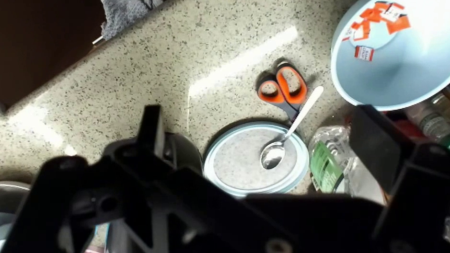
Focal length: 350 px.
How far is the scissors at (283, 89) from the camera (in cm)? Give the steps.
Physical size ~ 6.4 cm
Opposite edges: (273, 104), (297, 70)
Apparent size = sqrt((297 - 273)**2 + (104 - 70)**2) = 42 px
Distance from the camera = focal length * physical size / apparent size = 350 * 6.4 / 42 = 53.3 cm
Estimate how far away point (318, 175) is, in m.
0.58
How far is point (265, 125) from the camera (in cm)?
58.5
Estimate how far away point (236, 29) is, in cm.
50.0
